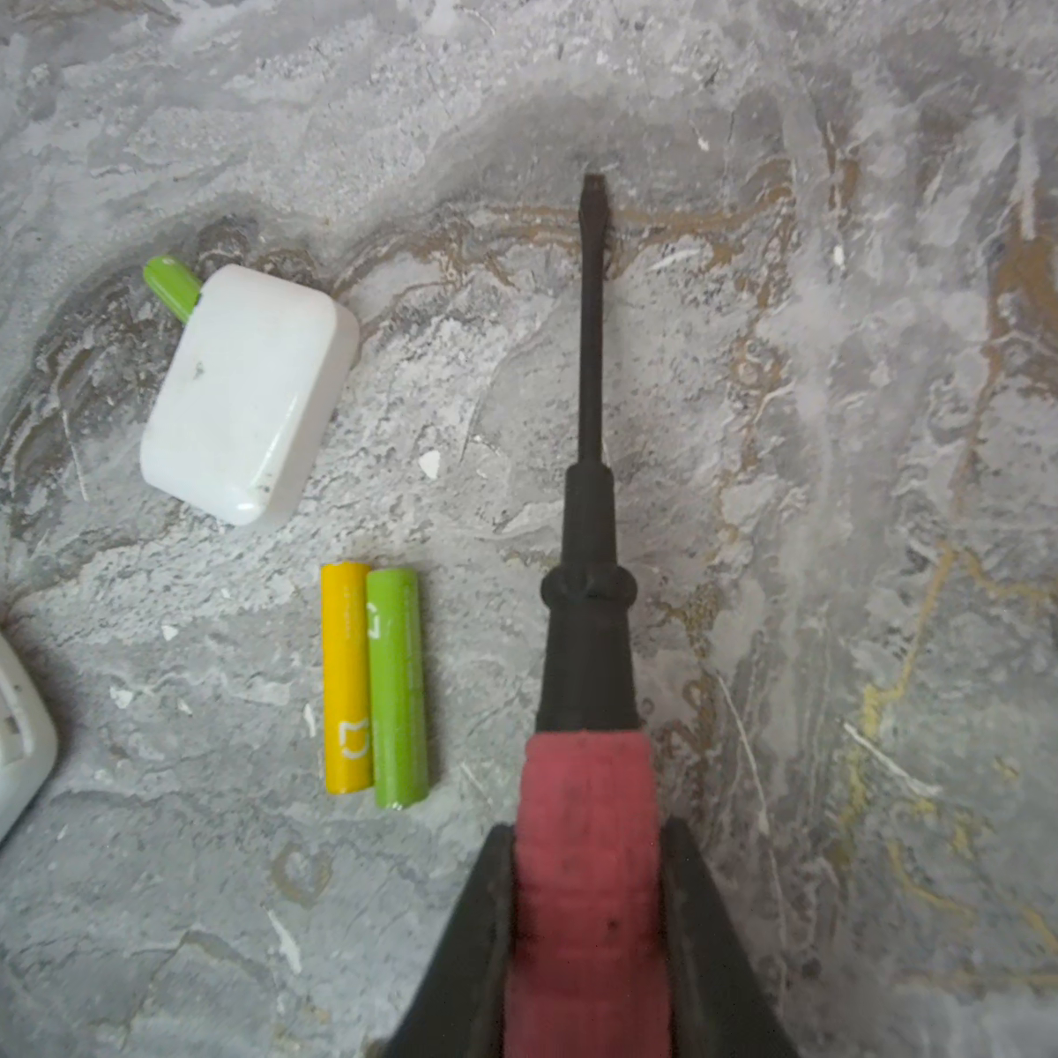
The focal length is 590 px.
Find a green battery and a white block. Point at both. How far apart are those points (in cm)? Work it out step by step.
Green battery: at (391, 585), depth ≈ 12.0 cm
White block: at (268, 346), depth ≈ 13.4 cm
Offset across the image ≈ 5.9 cm
Depth offset = 13.4 - 12.0 = 1.4 cm
Straight-line distance = √(offset across the image² + depth offset²) = √(5.9² + 1.4²) = 6.1 cm
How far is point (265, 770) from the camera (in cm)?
13.1
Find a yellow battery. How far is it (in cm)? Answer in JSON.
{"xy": [339, 578], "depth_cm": 12.2}
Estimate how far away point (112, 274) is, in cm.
16.6
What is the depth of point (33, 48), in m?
0.190
